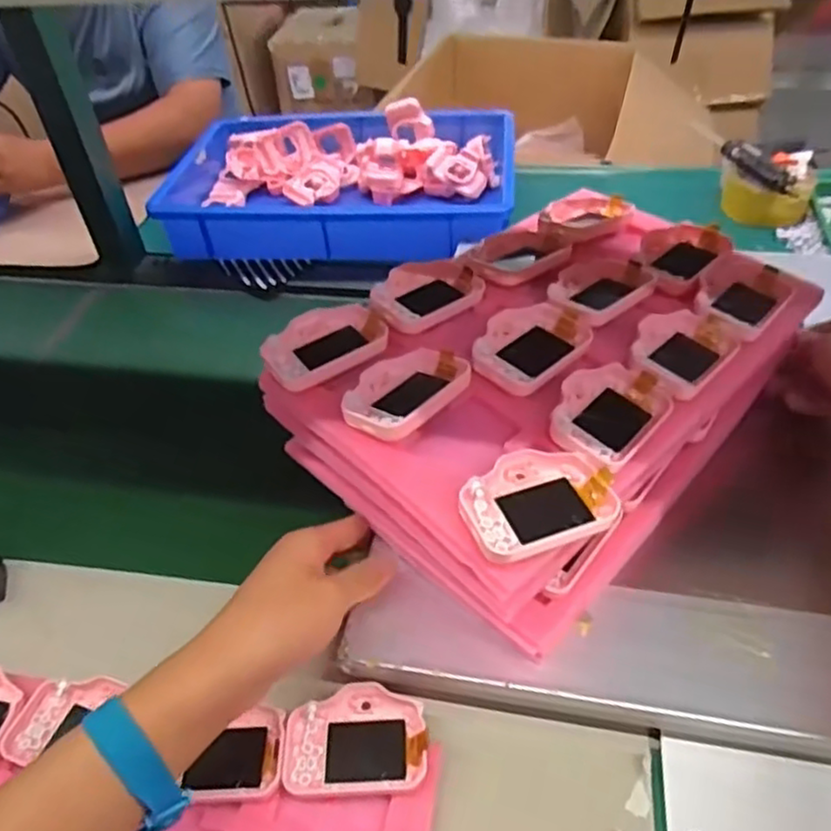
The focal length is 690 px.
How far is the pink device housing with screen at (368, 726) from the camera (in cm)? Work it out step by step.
Edge pixels: (284, 739), (428, 739)
Real span ~ 8.8 cm
Span in the image = 428 - 284 = 144 px
Distance from the camera = focal length * real span / span in the image = 690 * 8.8 / 144 = 42.2 cm
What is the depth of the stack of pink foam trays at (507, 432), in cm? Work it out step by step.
Edge pixels: (711, 228), (434, 581)
Real span ~ 33.6 cm
Span in the image = sqrt((711 - 434)**2 + (581 - 228)**2) = 449 px
Distance from the camera = focal length * real span / span in the image = 690 * 33.6 / 449 = 51.6 cm
